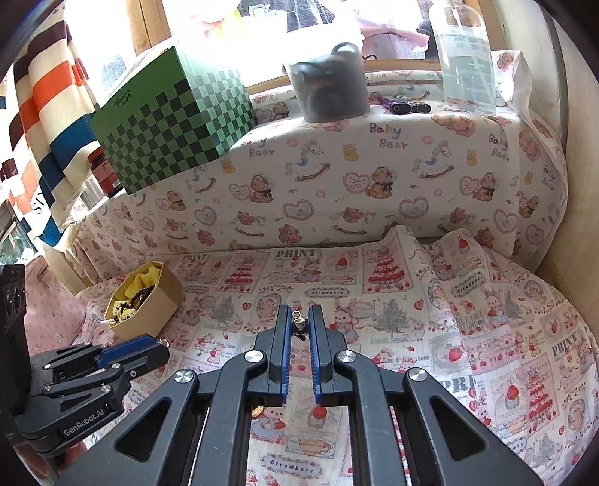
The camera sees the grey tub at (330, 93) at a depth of 7.3 in.
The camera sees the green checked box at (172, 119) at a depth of 6.9 in.
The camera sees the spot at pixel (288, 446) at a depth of 4.9 in.
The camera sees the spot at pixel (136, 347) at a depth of 5.7 in.
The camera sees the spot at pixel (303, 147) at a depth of 8.3 in.
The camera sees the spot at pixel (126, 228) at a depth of 13.7 in.
